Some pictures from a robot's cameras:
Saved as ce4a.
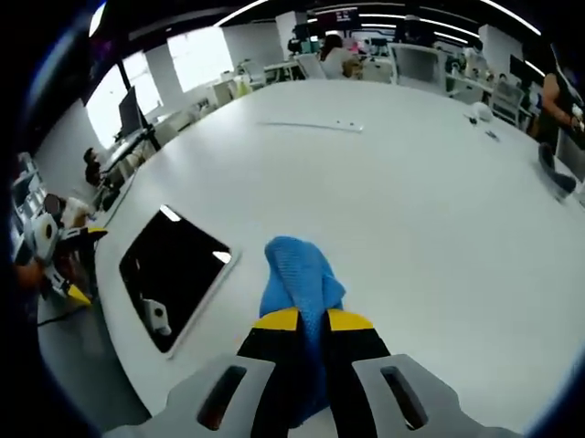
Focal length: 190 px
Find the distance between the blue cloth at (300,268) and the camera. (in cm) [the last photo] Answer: 11.6
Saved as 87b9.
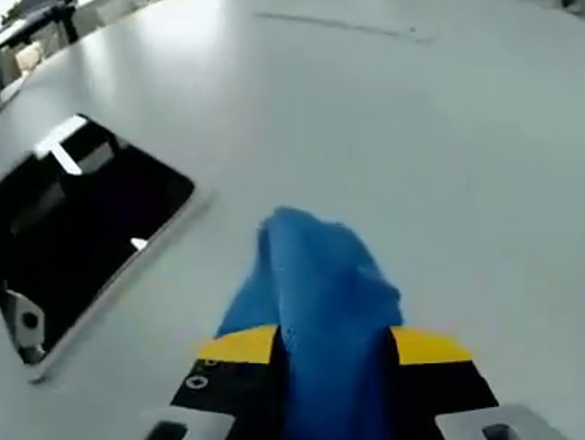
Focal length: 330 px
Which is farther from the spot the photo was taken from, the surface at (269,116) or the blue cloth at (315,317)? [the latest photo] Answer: surface at (269,116)
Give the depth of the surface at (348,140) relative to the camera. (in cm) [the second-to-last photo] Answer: 32.6
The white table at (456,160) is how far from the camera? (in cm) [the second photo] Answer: 19.5
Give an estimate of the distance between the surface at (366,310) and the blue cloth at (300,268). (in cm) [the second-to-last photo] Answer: 8.2
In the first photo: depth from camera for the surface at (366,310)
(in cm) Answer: 15.1
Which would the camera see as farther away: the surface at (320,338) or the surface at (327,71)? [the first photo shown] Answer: surface at (327,71)
